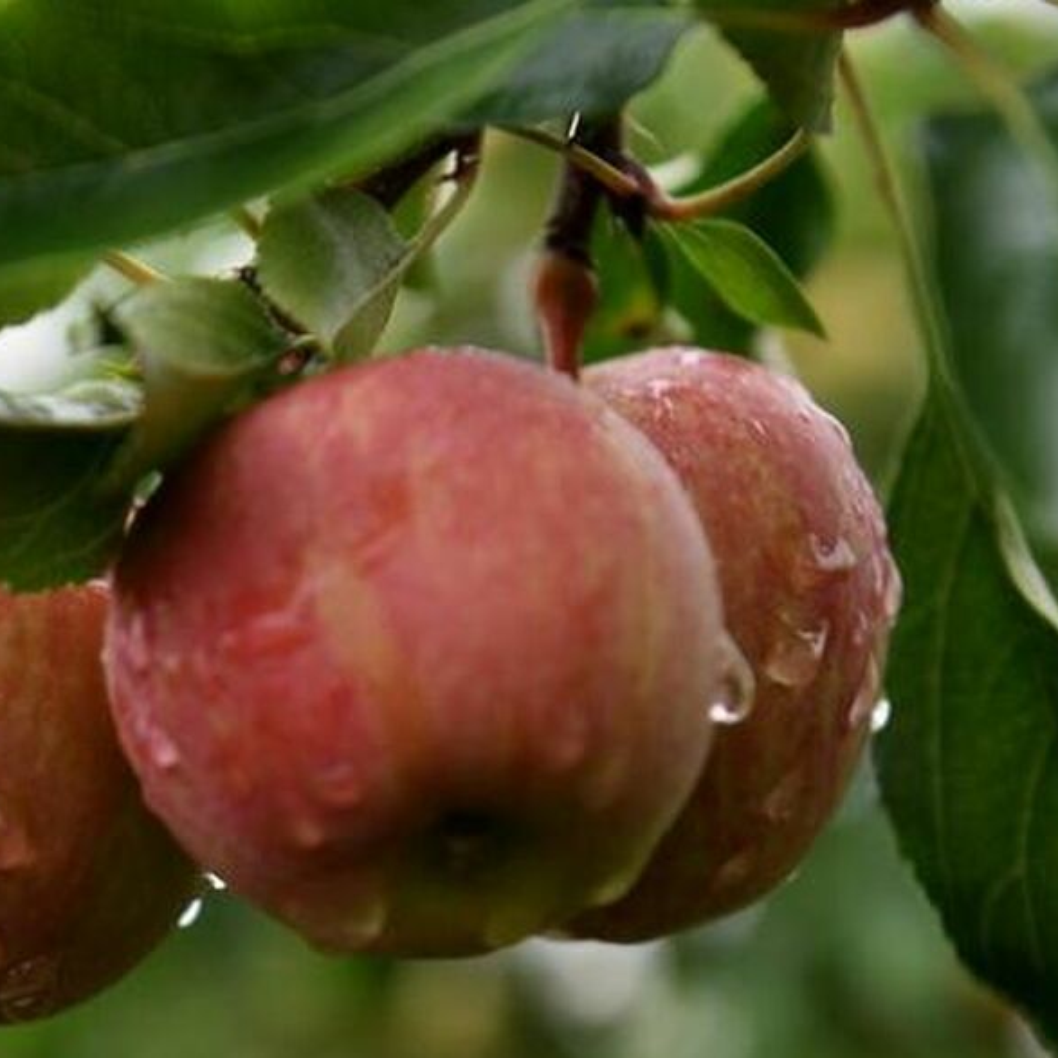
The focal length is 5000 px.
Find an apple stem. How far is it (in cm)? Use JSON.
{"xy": [577, 229], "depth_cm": 68.9}
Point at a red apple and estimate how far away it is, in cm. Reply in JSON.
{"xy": [420, 651], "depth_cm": 59.0}
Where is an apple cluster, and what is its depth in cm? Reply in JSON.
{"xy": [314, 691], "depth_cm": 59.6}
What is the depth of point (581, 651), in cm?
59.0
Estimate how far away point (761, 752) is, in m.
0.649
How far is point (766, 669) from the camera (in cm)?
64.8
